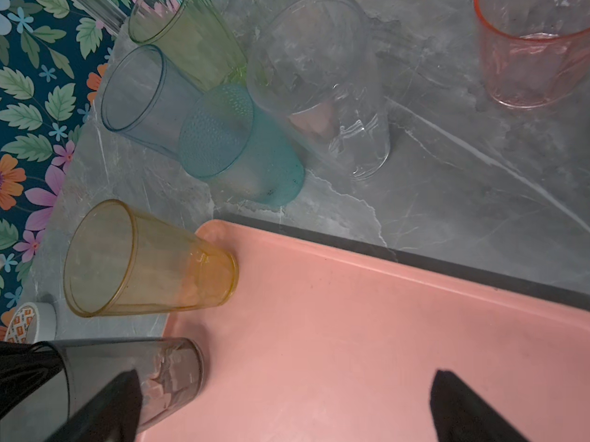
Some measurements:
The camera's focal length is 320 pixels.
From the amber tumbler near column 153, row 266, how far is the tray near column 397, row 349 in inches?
They're about 7.8 in apart.
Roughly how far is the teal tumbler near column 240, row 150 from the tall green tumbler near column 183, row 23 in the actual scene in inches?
~5.7 in
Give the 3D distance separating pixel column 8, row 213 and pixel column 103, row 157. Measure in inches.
They're about 9.1 in apart.
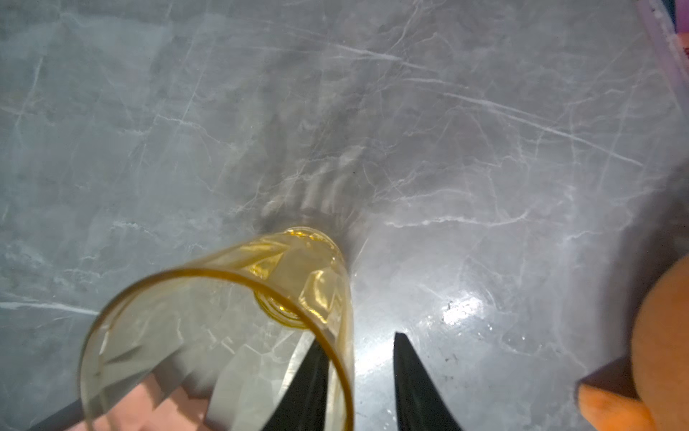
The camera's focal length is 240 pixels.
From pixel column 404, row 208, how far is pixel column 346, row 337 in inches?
They're about 3.5 in apart.
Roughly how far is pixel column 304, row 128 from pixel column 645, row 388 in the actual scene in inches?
~9.3 in
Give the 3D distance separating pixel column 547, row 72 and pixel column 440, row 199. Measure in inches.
They're about 3.5 in apart.
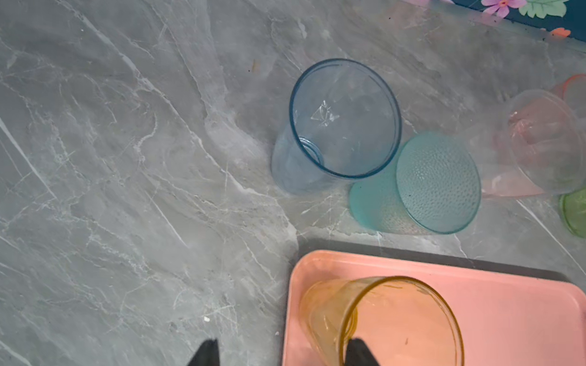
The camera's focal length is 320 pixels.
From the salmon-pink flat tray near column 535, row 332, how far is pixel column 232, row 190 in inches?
They're about 15.3 in apart.
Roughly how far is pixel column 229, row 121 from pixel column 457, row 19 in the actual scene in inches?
~14.2 in
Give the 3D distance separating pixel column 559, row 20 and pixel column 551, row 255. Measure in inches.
They're about 13.7 in apart.
